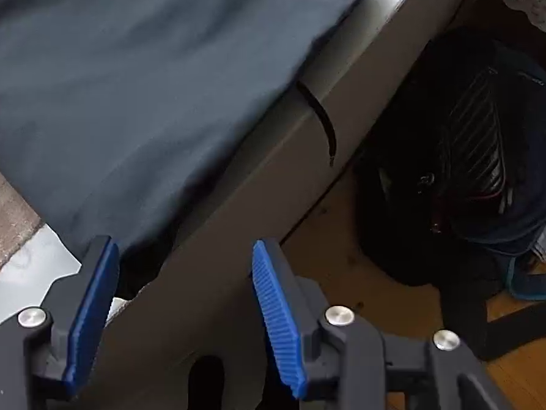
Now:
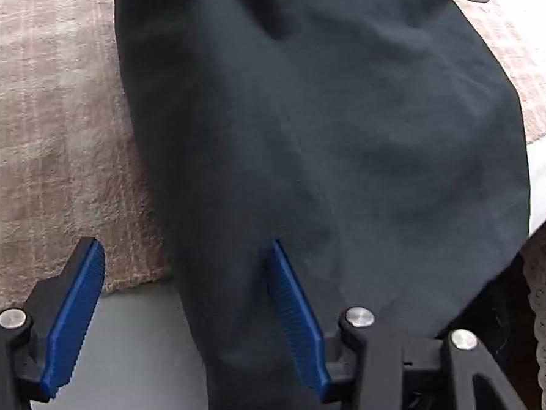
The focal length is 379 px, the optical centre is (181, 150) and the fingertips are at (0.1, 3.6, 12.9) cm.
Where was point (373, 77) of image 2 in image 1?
out of view
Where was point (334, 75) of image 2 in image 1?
[86, 5]
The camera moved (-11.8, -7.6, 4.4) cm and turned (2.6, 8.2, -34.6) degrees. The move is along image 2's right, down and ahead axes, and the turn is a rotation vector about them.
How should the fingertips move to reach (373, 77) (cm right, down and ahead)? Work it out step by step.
Same point in image 1: out of view, so can't triangulate
Depth by eye ≈ 19.1 cm
Right of the camera ≈ 10.8 cm
Down from the camera ≈ -4.1 cm
Offset = (right, down, depth) - fingertips = (10.8, -4.1, 19.1) - (0.1, 3.6, 12.9) = (10.7, -7.7, 6.2) cm
Between the fingers? no
